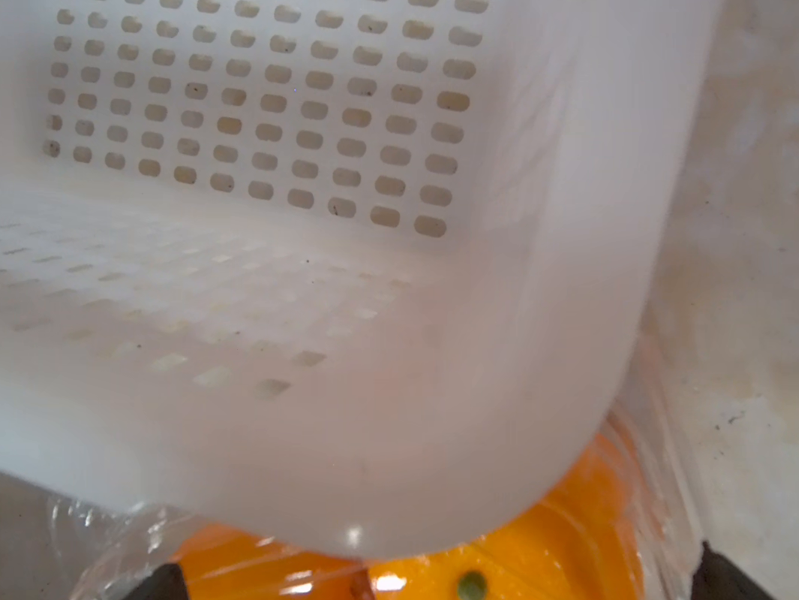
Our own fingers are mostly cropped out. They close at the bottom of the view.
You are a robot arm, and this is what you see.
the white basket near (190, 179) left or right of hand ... left
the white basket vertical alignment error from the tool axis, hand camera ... up: 4.2 centimeters
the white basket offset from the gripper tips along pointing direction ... 13.7 centimeters
